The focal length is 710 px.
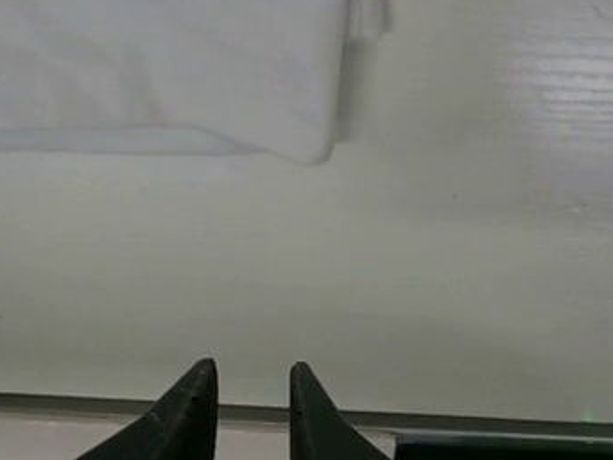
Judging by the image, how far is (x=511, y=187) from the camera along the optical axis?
25.9 cm

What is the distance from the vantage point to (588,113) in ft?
0.79

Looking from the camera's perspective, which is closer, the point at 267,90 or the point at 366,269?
the point at 267,90

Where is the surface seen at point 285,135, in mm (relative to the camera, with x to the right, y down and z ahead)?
(-8, -33, 254)

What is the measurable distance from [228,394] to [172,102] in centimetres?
15.2

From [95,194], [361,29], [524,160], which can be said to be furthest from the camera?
[95,194]

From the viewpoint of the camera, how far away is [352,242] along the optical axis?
0.28 m

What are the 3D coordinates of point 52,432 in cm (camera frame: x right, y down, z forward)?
(-13.0, 10.4, 34.9)

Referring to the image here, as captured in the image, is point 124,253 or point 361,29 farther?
point 124,253

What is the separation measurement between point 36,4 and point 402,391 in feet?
0.72

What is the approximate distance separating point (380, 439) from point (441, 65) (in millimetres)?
164

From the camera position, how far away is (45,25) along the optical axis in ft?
0.78

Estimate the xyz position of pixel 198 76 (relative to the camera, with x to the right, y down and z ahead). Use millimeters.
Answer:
(-37, -52, 243)

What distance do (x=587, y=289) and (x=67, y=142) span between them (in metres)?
0.21

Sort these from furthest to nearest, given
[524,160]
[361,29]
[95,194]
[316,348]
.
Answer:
[316,348]
[95,194]
[524,160]
[361,29]

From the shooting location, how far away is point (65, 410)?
0.34m

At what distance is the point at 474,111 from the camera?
0.800 feet

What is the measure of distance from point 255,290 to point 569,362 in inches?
5.52

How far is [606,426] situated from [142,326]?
221mm

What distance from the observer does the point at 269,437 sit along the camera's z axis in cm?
33.9

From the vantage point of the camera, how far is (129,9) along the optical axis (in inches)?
9.14

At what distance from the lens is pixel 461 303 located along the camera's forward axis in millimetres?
292

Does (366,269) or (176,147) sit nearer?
(176,147)
